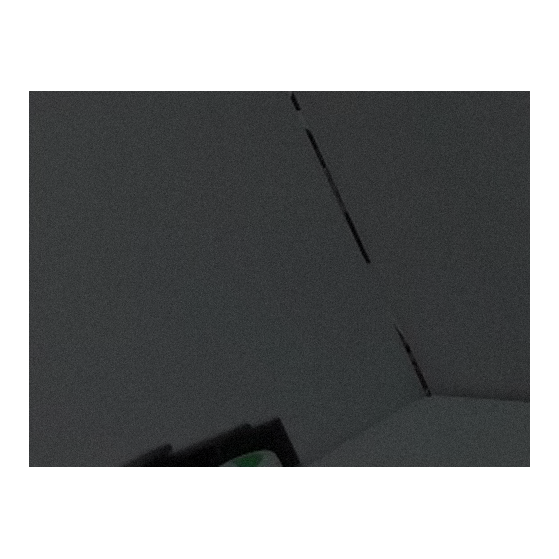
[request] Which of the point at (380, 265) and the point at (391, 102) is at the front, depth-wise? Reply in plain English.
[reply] Should be the point at (391, 102).
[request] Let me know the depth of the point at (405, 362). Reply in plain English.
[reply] The depth is 102.1 cm.
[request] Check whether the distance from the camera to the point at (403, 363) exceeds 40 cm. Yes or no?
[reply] Yes.
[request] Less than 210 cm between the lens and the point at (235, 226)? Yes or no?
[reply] Yes.
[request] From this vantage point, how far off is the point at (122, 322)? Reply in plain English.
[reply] About 92.5 cm.
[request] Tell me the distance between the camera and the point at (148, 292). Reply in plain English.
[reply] 93.3 cm, roughly.
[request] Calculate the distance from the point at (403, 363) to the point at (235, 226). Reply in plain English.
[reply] Somewhere around 20.9 cm.
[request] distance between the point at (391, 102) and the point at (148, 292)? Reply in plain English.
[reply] About 26.5 cm.
